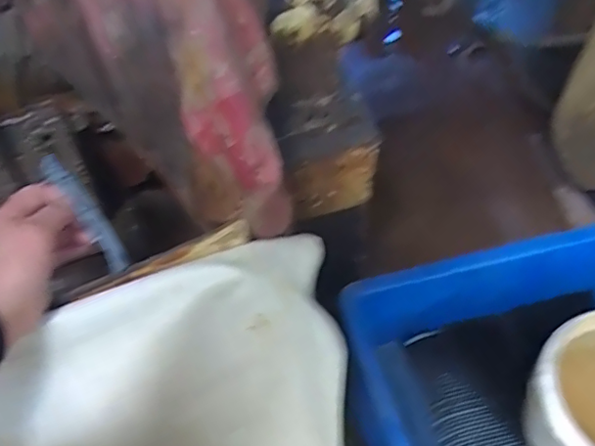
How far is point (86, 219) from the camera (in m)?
0.49
